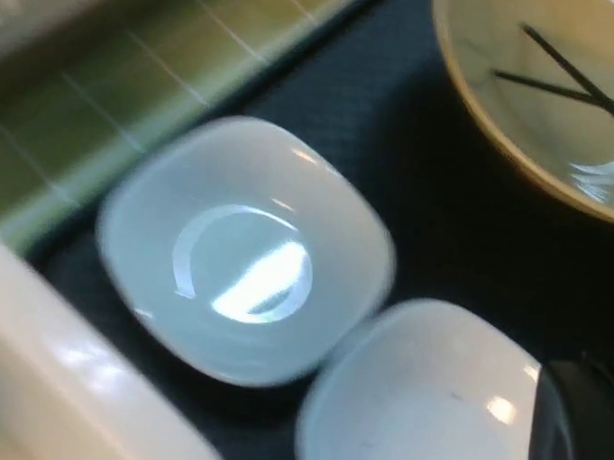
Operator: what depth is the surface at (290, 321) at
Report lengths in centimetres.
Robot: About 39.3 cm.
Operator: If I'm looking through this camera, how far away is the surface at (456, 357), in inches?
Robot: About 15.6 in.
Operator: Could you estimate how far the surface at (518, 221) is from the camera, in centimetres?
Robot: About 45.3 cm.
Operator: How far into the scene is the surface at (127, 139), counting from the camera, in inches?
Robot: About 17.3 in.
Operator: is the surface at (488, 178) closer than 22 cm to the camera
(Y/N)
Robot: N.
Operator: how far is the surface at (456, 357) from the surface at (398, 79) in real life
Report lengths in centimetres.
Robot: About 17.5 cm.
